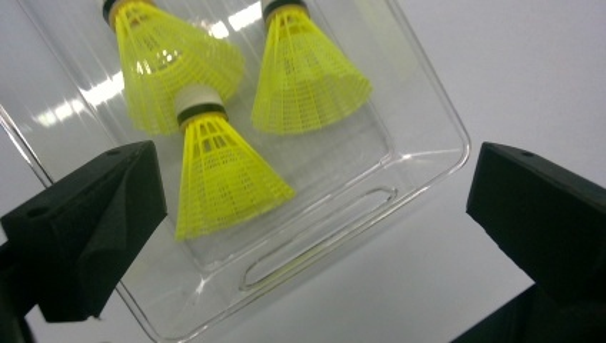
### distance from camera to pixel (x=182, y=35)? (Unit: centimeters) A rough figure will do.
16cm

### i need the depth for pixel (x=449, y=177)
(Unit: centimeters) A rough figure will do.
22cm

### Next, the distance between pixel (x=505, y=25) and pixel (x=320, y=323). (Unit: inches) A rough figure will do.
10in

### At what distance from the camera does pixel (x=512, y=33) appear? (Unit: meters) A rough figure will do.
0.22m

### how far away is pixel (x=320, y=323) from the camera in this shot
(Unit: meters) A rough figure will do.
0.21m

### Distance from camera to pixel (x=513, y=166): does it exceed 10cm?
no

